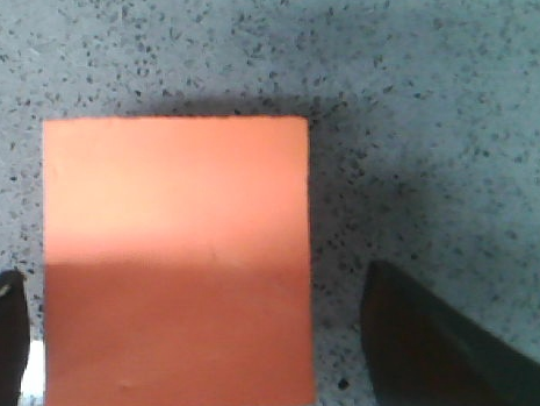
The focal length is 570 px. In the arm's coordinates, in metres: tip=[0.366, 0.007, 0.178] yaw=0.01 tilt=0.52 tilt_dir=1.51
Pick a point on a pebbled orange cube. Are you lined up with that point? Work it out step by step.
Pebbled orange cube: at (178, 254)
Spot straight below the gripper: (207, 306)
Error right in the image ~ -0.006 m
Error up in the image ~ 0.011 m
Image right, in the arm's axes = (cos(yaw), sin(yaw)) = (cos(0.01), sin(0.01)) = (1.000, 0.010)
Image up, in the arm's axes = (-sin(yaw), cos(yaw)) = (-0.010, 1.000)
Move = error right * image right + error up * image up = -0.006 * (1.000, 0.010) + 0.011 * (-0.010, 1.000) = (-0.006, 0.011) m
Goal = tip + move = (0.366, 0.007) + (-0.006, 0.011) = (0.360, 0.018) m
Distance to move = sqrt((-0.006)**2 + 0.011**2) = 0.013 m
Lined up (within 0.02 m)? 0.013 < 0.02, so yes
